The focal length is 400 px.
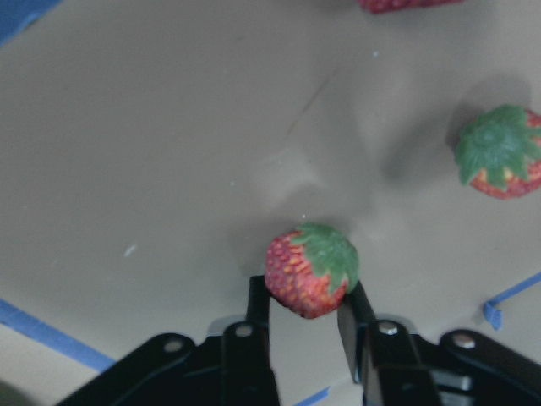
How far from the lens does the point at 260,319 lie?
0.397ft

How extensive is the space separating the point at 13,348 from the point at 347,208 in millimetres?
137

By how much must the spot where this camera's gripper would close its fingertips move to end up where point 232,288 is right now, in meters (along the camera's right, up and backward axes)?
(-0.030, 0.004, 0.000)

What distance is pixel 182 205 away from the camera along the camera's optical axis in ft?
0.42

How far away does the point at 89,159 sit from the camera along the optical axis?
112mm

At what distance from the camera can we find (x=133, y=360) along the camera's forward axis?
0.10m

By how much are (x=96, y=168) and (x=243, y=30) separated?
0.06m

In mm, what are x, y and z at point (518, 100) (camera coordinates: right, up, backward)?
(87, 37, -142)

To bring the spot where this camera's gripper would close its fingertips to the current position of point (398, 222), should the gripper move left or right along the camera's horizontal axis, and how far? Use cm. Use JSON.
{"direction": "right", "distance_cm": 3.9}

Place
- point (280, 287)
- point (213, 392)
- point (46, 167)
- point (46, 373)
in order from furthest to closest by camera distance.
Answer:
point (46, 373) → point (280, 287) → point (46, 167) → point (213, 392)

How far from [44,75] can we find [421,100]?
11.0 cm

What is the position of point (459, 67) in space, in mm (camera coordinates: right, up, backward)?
(58, 43, -126)

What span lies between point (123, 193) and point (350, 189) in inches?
3.06

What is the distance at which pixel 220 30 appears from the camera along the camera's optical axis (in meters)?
0.10

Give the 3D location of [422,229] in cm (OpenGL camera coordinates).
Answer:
(6.2, -1.2, -17.0)

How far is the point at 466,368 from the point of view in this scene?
9.8cm

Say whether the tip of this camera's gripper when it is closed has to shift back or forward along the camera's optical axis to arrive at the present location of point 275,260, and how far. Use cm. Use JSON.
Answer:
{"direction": "back", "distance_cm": 2.1}

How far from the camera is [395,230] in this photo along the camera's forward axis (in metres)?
0.17

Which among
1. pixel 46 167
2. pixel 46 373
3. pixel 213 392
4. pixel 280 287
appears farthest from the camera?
pixel 46 373

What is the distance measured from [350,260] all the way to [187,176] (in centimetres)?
6.1

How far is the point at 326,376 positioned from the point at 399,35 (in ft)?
0.61

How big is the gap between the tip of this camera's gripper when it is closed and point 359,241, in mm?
32

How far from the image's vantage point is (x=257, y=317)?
12.1 centimetres

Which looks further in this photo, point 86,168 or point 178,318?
point 178,318

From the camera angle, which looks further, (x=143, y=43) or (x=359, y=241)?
(x=359, y=241)

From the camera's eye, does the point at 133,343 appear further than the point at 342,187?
Yes

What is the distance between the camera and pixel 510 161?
0.12 metres
